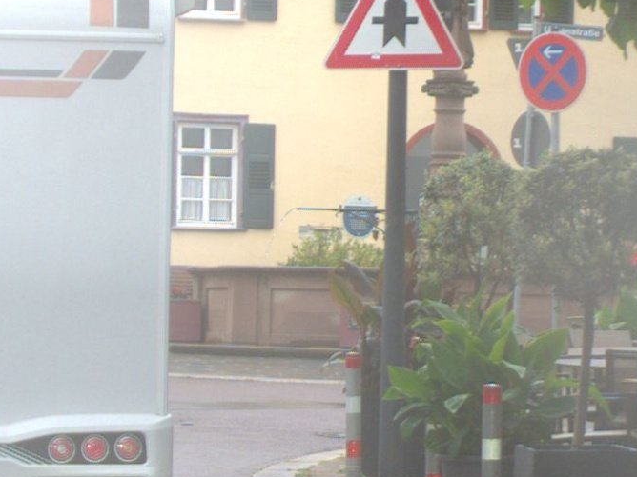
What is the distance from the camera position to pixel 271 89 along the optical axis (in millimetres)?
48211

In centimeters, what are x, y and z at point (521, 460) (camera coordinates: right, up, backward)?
(97, -106, -1574)

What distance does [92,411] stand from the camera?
1284 cm

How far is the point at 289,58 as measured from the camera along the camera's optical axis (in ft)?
158

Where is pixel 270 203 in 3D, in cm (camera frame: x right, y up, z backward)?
(-71, 52, -4821)

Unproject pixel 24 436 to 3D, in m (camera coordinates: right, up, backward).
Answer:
(-1.15, -0.77, -12.77)

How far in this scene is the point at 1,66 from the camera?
12771 mm

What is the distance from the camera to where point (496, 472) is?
54.6 feet

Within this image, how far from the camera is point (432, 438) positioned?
16550 millimetres

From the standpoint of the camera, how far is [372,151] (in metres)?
48.5

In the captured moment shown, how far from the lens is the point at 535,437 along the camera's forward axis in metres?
16.6

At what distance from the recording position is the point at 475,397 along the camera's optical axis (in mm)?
16647
